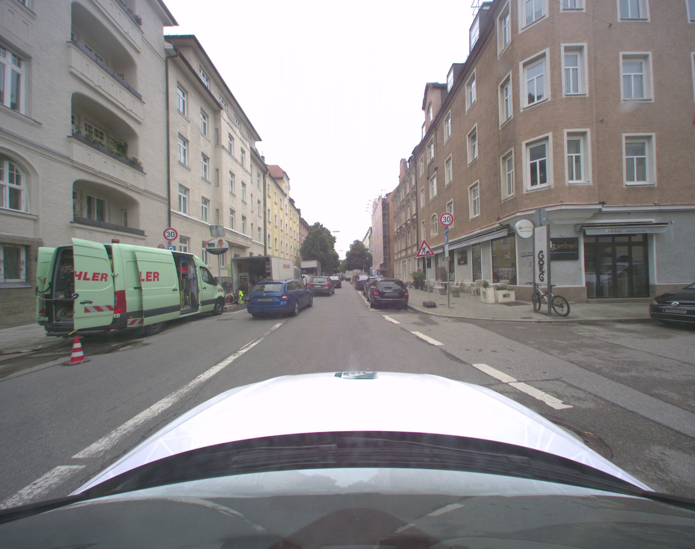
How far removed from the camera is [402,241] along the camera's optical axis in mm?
37151

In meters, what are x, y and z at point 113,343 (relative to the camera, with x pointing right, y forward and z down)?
(-6.01, 6.54, 1.74)

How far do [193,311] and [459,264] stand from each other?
1615cm

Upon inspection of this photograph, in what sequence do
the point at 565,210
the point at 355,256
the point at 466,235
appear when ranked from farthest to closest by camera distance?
the point at 355,256 > the point at 466,235 > the point at 565,210

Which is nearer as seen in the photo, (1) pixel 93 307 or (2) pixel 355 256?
(1) pixel 93 307

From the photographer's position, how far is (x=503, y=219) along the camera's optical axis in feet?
39.7

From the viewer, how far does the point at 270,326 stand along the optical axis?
804 cm

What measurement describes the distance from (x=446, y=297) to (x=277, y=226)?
34.5m

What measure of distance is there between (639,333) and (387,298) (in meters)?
7.56

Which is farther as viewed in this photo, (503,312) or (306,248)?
(306,248)

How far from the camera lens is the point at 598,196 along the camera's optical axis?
10.4 meters

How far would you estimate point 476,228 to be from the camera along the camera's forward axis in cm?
1580

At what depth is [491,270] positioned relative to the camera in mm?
14349

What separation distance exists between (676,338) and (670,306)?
1.48 meters

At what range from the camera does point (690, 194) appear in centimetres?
1064

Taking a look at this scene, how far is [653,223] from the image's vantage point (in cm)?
1062

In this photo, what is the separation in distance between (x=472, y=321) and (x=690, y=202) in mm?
11158

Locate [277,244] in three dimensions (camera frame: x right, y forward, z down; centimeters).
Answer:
(-1237, 4276, -463)

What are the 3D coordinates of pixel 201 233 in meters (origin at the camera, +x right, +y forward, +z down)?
(-11.96, 20.60, -3.05)

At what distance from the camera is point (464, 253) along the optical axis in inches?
688

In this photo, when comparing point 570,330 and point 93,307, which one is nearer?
point 93,307

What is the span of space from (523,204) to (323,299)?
11651 millimetres

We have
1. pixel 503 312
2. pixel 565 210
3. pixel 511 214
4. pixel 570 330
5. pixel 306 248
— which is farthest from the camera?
pixel 306 248
